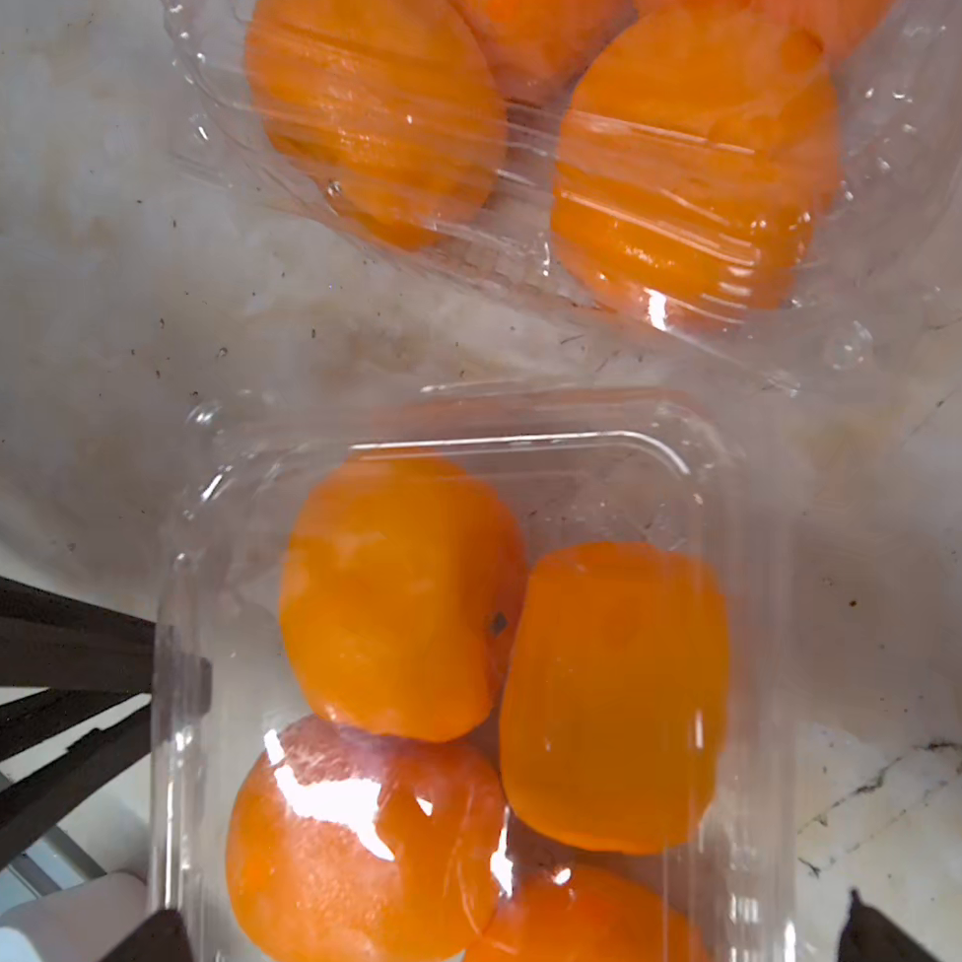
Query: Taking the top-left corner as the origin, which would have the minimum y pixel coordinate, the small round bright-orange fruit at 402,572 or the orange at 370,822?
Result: The small round bright-orange fruit.
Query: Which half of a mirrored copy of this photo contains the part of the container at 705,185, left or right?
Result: Left.
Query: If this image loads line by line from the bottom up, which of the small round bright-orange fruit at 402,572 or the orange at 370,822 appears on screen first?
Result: The orange.
